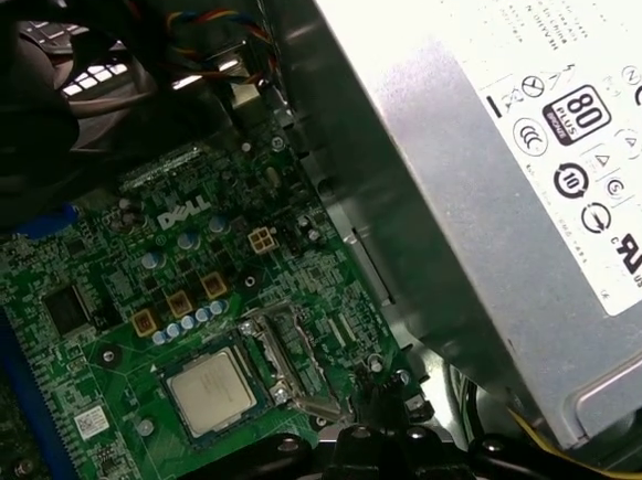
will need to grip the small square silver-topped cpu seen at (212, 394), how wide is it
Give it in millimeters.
~33 millimeters.

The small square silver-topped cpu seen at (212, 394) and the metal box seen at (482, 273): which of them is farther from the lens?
The small square silver-topped cpu.

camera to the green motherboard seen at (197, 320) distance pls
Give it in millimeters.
~208 millimeters.

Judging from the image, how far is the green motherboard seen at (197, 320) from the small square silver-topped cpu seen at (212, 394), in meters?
~0.035 meters.

